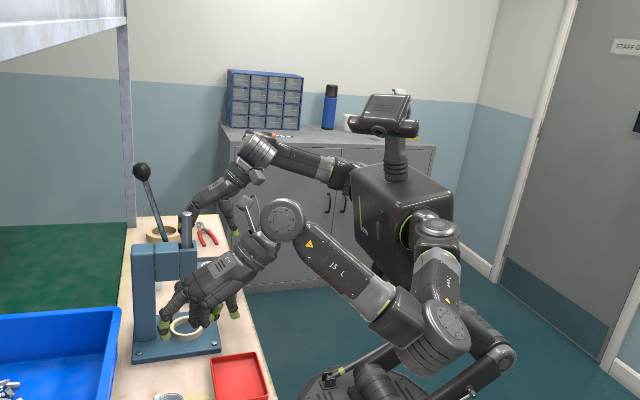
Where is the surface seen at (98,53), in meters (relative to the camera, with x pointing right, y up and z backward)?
(-1.122, 0.742, -2.211)

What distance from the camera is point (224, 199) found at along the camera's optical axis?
0.99m

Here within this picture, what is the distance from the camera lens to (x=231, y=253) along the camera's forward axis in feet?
2.23

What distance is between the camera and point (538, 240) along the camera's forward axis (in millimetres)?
2602

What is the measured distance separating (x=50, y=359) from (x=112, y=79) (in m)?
1.76

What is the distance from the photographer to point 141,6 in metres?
2.20

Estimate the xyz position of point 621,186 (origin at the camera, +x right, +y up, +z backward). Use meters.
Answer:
(1.469, 0.066, -2.128)

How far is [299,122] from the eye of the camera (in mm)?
2518

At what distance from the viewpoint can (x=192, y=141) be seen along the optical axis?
2527 mm

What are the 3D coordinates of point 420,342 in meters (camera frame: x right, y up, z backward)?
(0.152, -0.216, -0.662)

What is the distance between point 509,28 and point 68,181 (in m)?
2.79

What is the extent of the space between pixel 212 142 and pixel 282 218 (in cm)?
203.5

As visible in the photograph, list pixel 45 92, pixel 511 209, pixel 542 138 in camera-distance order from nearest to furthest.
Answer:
pixel 45 92, pixel 542 138, pixel 511 209

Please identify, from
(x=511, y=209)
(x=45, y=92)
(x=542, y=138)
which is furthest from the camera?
(x=511, y=209)

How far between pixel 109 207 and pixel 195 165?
53.9cm

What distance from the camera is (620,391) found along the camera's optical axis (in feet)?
6.85

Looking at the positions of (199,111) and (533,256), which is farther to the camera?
(533,256)

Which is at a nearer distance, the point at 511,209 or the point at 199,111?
the point at 199,111

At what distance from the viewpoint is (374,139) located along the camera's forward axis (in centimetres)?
253.1

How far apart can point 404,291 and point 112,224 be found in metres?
1.19

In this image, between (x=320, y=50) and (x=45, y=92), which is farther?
(x=320, y=50)

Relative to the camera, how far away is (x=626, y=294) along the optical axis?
2117mm

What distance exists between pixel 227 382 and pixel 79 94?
1948 mm
